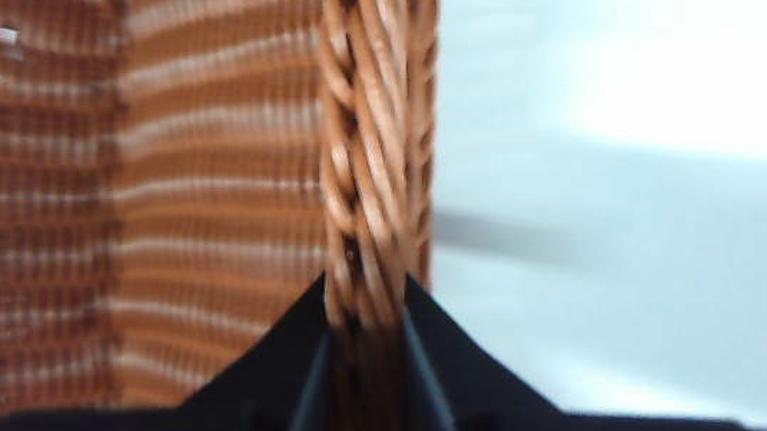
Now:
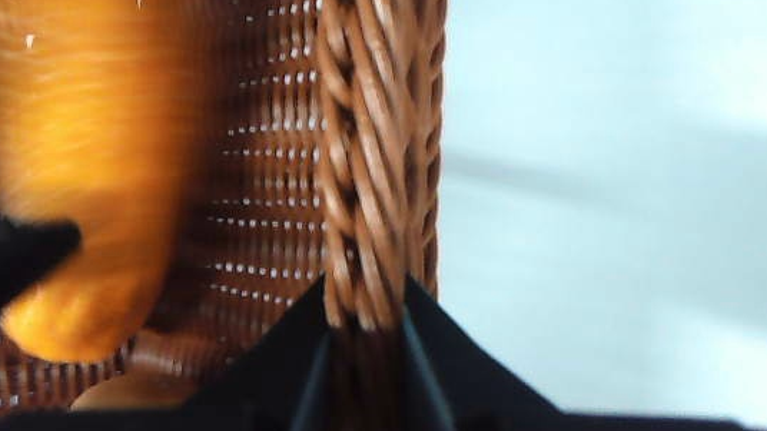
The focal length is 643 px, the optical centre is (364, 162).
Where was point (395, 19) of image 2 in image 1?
moved
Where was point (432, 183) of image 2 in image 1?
moved
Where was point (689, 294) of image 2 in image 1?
hidden
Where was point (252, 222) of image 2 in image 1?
moved
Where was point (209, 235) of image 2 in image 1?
moved
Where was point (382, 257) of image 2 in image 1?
moved
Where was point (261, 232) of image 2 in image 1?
moved
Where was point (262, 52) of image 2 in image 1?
moved
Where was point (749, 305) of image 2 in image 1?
hidden
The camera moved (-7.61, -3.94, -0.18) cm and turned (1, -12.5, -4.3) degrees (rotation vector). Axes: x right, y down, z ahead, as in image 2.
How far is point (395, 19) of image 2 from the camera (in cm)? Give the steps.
In image 1: it moved, so can't triangulate
Depth by eye ≈ 10.6 cm
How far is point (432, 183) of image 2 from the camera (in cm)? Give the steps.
In image 1: it moved, so can't triangulate
Depth by eye ≈ 13.4 cm
